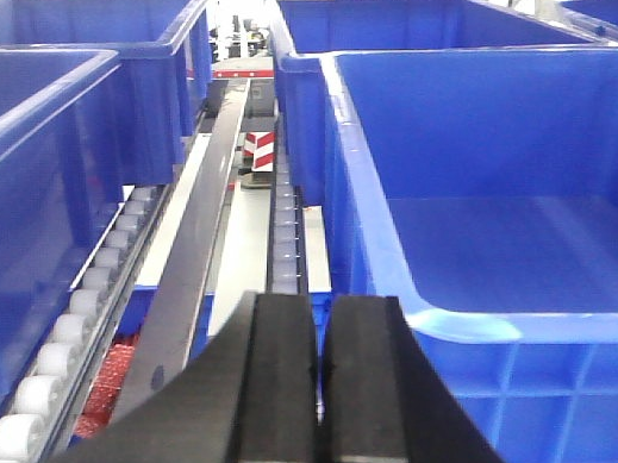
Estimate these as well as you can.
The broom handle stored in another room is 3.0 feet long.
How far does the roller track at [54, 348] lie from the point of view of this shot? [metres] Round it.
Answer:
0.44
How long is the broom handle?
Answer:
The broom handle is 3.0 feet long.
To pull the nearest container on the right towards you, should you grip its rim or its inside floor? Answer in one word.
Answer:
Rim
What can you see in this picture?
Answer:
Several open blue plastic bins sit in rows beside metal rails and lines of small pale rollers, with dark gripper fingers in the foreground.
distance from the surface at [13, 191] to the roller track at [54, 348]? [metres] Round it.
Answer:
0.13
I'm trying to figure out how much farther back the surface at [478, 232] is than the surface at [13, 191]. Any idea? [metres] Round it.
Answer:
0.20
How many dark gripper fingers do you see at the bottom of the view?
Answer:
Two fingers
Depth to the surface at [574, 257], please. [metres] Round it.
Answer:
0.54
